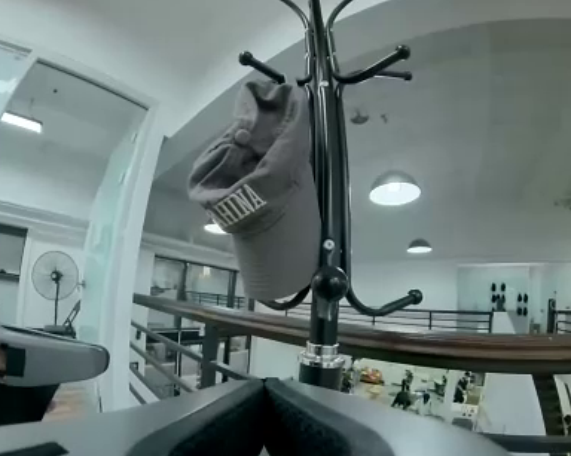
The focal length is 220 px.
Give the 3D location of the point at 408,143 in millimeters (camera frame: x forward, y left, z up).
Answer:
(2890, -1661, 1184)

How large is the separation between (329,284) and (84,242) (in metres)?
4.639

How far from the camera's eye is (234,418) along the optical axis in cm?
6.4

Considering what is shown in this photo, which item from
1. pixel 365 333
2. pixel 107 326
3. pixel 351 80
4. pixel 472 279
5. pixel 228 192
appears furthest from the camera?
pixel 472 279

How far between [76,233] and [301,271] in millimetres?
4600

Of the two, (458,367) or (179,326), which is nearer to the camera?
(458,367)

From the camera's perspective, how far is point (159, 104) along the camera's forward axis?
1.512 metres

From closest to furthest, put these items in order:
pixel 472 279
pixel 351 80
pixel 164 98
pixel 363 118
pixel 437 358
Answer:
pixel 351 80, pixel 437 358, pixel 164 98, pixel 363 118, pixel 472 279

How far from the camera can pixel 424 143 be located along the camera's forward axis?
2.828m

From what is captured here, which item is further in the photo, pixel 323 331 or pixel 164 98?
pixel 164 98

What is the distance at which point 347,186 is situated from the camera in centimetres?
29.0

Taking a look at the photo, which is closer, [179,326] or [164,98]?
[164,98]

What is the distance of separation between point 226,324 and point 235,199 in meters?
0.700

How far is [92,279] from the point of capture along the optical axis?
1265mm

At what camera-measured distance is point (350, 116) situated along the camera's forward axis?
2.370m

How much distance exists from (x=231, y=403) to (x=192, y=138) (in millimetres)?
1819

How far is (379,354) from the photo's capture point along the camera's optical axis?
45.1cm

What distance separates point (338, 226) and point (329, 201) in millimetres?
32

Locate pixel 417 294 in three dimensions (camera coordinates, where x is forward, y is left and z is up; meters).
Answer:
(0.274, -0.179, -0.084)

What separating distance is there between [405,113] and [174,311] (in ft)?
9.923

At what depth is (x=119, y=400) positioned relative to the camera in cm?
90.4

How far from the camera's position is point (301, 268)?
23.6 centimetres

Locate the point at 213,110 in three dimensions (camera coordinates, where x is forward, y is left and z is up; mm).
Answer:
(1339, 438, 759)
